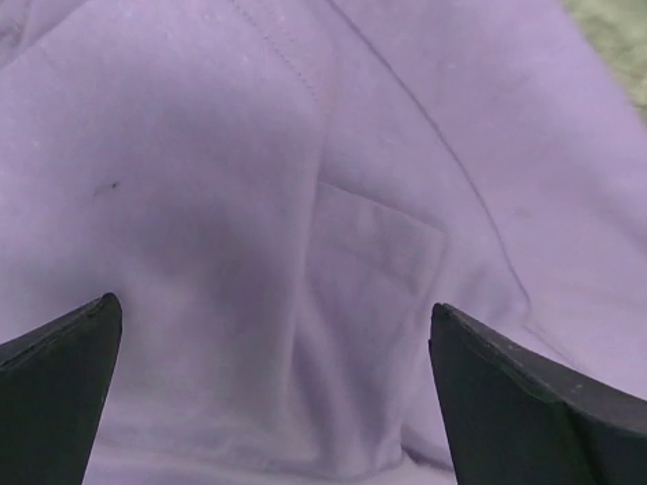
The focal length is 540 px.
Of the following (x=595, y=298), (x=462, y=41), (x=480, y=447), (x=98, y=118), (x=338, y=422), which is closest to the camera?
(x=480, y=447)

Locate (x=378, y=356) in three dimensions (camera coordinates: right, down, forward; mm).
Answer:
(22, 47, 221)

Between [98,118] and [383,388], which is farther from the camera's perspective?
[383,388]

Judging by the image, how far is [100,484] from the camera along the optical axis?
19.7 cm

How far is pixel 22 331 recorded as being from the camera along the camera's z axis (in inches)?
6.93

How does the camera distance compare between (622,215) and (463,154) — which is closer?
(463,154)

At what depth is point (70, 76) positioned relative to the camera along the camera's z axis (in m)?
0.163

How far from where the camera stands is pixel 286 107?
0.185 meters

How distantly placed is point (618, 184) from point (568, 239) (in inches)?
1.27

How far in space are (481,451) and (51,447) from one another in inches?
3.45

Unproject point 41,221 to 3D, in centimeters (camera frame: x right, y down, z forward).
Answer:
(-9.2, -0.7, 17.0)

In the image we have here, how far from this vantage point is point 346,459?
0.749ft

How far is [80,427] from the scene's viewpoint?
0.120 m

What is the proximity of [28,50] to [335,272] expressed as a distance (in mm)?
127

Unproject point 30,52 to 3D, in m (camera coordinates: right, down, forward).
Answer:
(-0.089, -0.058, 0.158)

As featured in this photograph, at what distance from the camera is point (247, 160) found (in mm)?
185

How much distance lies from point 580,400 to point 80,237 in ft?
0.502

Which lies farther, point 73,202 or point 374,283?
point 374,283

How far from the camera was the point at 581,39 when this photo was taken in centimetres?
21.4

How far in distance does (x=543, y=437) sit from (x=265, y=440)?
15.2 centimetres

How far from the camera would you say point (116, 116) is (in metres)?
0.170

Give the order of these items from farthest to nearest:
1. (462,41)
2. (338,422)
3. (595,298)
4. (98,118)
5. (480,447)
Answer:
(595,298) > (338,422) > (462,41) > (98,118) > (480,447)

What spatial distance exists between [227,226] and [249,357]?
0.051 metres
